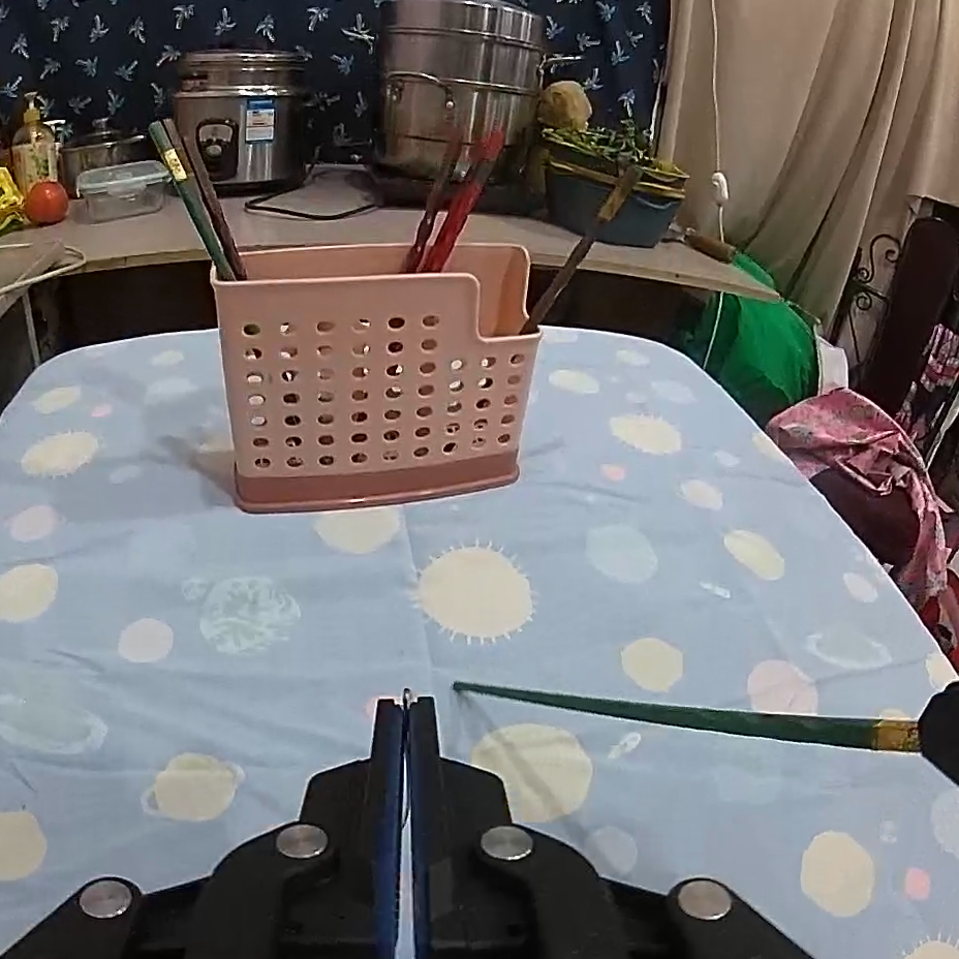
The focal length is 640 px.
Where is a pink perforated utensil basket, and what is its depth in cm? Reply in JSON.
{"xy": [372, 385], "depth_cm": 34.1}
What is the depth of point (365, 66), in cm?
100.8
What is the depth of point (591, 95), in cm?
102.1
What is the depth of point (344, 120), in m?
1.103
